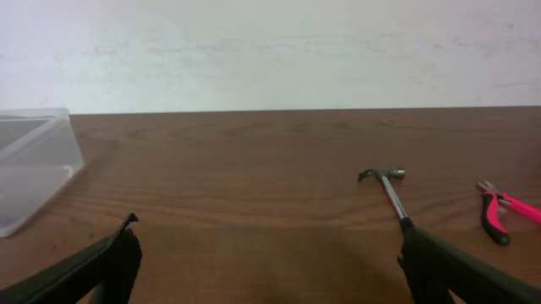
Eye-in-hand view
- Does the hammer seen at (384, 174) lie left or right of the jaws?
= right
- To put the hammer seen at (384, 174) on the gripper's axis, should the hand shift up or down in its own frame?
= down
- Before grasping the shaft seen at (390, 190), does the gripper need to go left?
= no
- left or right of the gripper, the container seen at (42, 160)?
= left
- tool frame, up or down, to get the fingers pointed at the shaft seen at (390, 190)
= down
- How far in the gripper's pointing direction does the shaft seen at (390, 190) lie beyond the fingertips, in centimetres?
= 23.6
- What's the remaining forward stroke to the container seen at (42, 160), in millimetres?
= 255
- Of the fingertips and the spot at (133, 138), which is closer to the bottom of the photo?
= the fingertips
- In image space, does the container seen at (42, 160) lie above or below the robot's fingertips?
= above
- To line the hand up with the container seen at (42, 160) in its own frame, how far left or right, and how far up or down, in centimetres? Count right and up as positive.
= -30.7, -9.4
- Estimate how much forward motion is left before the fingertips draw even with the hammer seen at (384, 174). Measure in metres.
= 0.271
